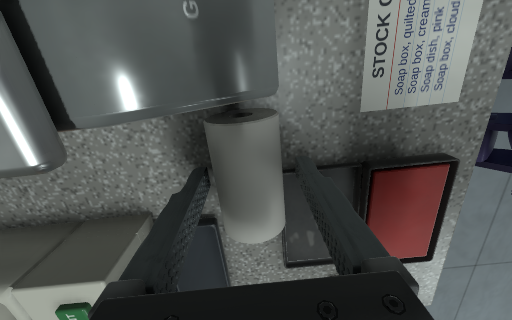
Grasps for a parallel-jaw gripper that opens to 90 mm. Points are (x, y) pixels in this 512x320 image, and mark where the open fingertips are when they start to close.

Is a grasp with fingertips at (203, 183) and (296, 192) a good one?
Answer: Yes

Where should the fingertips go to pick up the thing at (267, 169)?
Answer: [[204, 174], [294, 165]]

